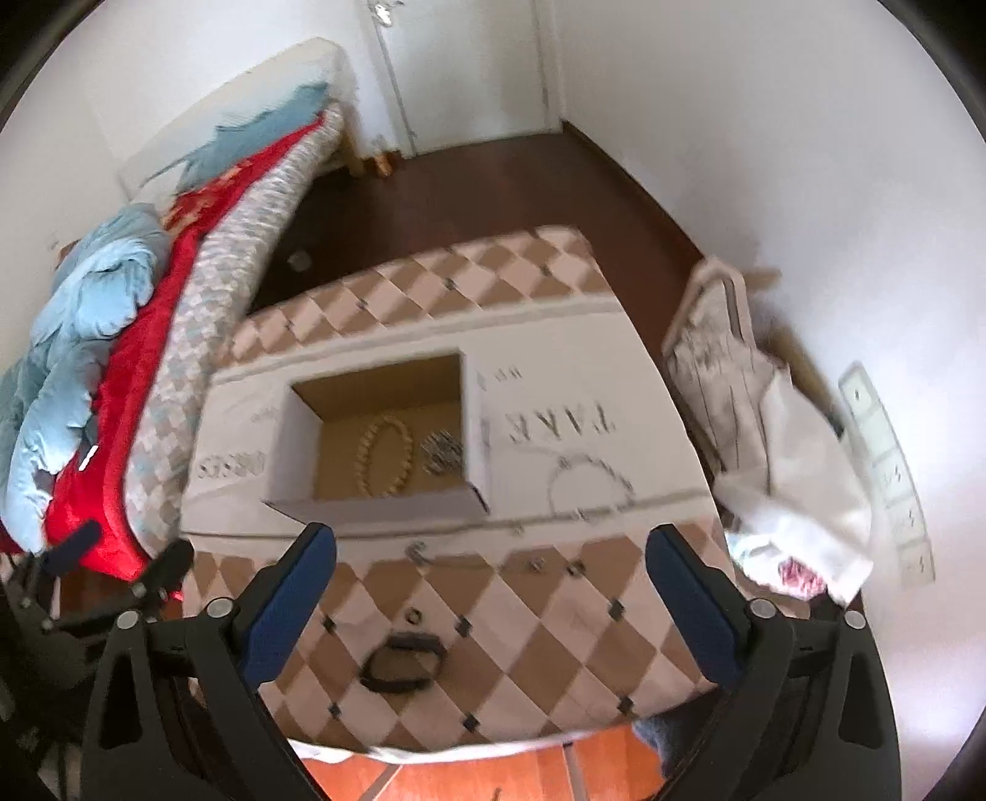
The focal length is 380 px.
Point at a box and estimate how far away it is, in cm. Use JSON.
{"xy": [432, 393], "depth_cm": 35.6}
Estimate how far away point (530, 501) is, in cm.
31.4
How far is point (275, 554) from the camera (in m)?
0.32
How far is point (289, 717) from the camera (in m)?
0.23
